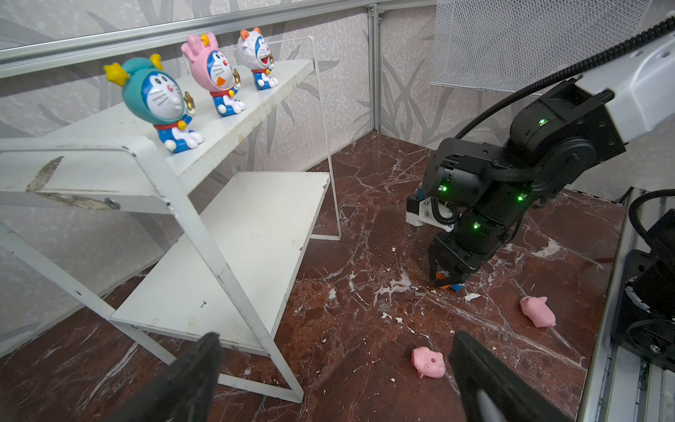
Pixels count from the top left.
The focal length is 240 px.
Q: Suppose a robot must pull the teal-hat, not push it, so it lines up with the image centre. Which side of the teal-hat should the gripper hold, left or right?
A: right
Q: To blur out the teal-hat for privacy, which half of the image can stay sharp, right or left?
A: right
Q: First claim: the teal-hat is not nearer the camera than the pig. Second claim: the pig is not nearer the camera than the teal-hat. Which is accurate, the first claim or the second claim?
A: the second claim
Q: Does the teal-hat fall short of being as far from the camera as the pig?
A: yes
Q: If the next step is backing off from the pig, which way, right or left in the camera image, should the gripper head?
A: left
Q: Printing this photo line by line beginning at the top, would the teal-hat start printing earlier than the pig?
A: yes
